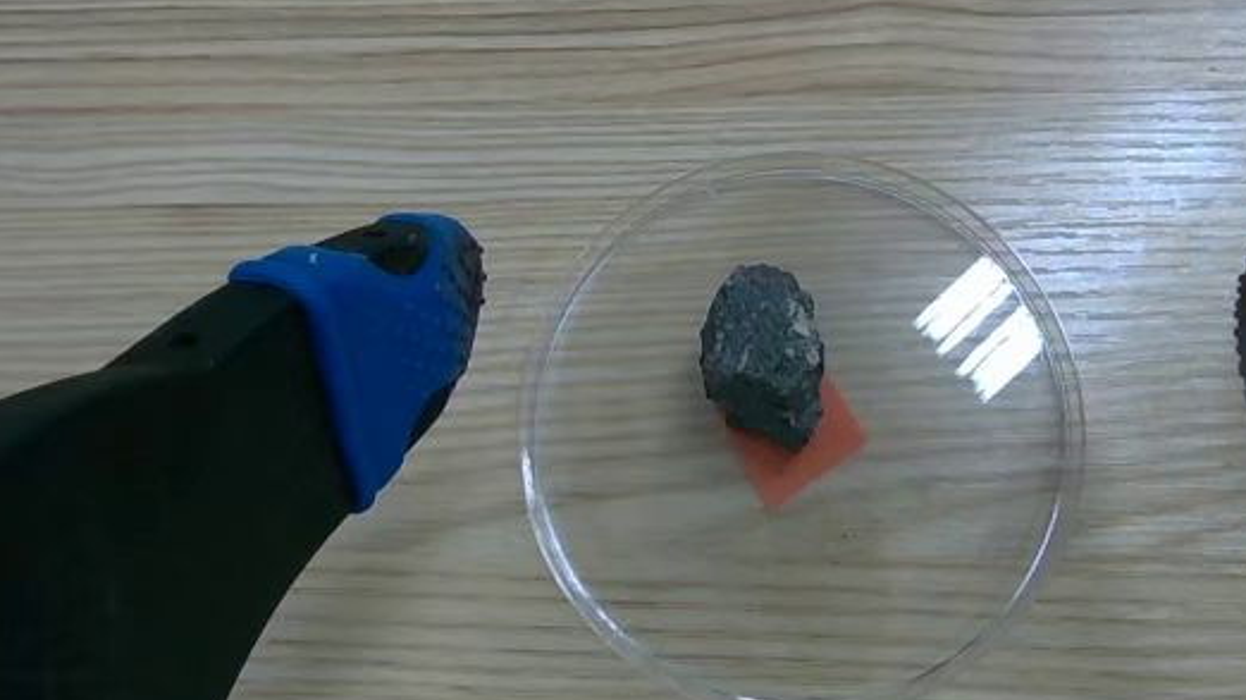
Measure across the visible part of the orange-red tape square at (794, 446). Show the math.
Physical size ≈ 2.2 cm
Endpoints: (746, 472), (856, 414)
Size in pixels = √((856 - 746)² + (472 - 414)²) = 124 px
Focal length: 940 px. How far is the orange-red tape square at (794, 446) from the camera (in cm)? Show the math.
Depth = focal length × physical size / size in pixels = 940 × 2.2 / 124 = 16.7 cm
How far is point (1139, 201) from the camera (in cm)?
18.1
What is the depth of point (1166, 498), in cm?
16.2
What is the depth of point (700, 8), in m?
0.200
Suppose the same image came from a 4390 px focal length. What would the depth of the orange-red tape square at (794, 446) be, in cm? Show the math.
Depth = focal length × physical size / size in pixels = 4390 × 2.2 / 124 = 77.9 cm
